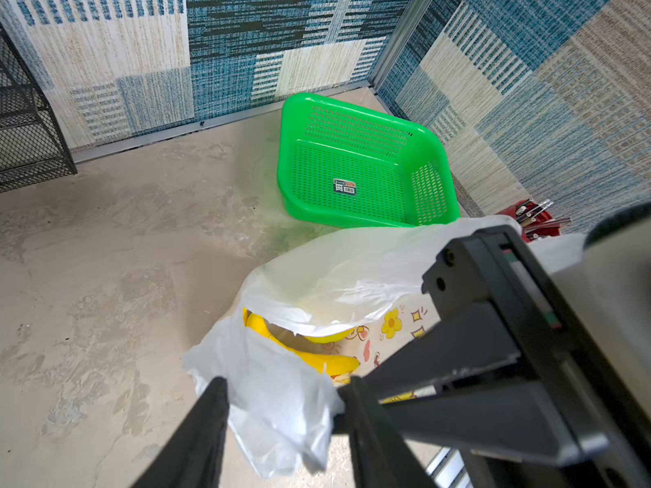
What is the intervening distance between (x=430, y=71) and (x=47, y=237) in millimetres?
895

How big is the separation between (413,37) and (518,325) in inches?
33.07

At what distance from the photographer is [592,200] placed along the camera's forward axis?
0.626 metres

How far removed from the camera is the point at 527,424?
0.291ft

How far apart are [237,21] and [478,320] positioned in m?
0.575

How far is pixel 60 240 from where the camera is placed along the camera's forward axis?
1.242 feet

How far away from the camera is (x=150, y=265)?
41.8cm

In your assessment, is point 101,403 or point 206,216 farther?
point 206,216

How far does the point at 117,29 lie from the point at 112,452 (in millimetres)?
548

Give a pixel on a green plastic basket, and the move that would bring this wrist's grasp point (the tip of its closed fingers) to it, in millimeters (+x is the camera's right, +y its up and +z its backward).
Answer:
[361,170], offset (92, 214, -571)

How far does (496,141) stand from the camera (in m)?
0.704

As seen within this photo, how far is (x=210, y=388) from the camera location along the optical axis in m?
0.081

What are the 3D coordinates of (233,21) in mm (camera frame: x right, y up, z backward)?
(-164, 370, -458)

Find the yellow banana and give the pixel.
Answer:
(336,364)

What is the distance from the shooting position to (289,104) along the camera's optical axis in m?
0.525

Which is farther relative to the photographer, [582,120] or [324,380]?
[582,120]

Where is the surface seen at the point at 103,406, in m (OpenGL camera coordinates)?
(-0.299, -0.205, -0.335)

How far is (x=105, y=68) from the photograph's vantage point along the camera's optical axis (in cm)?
38.4
